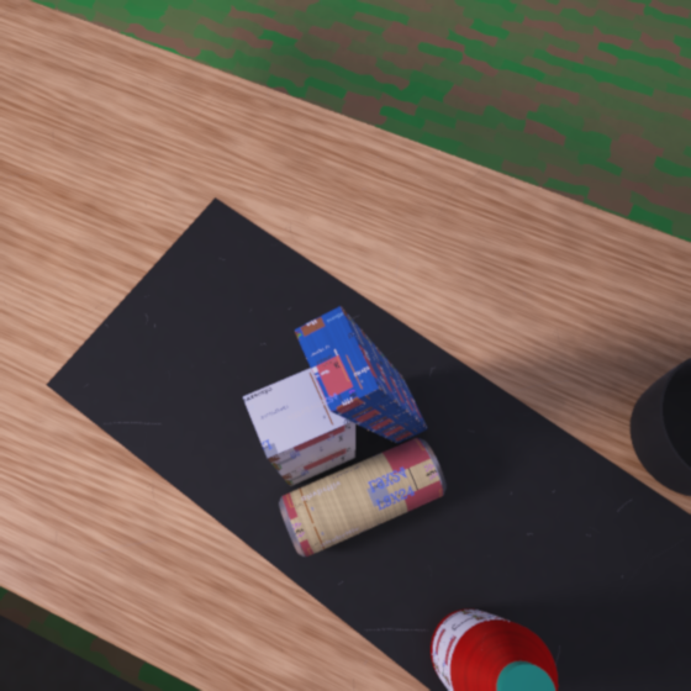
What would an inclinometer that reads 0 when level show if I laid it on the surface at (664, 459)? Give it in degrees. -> around 89 degrees
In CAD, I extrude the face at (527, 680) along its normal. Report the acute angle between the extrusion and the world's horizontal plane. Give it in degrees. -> around 90 degrees
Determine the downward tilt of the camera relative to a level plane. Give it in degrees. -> around 71 degrees
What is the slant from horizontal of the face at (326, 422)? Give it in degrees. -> around 1 degree
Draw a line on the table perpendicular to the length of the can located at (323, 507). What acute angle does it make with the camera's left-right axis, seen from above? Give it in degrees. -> around 69 degrees
